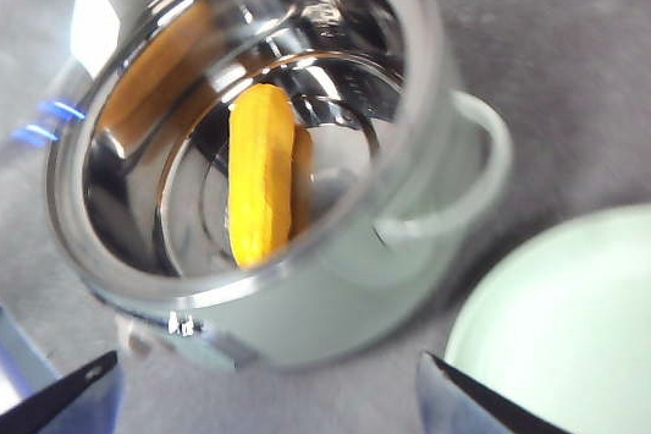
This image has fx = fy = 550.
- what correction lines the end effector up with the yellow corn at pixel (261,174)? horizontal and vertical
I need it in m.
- Move the gripper 0.004 m left and 0.001 m up.
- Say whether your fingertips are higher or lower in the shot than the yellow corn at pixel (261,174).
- The fingertips are lower in the shot.
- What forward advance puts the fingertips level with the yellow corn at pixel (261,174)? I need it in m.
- It's 0.208 m.
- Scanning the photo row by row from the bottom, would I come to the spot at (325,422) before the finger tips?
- Yes.
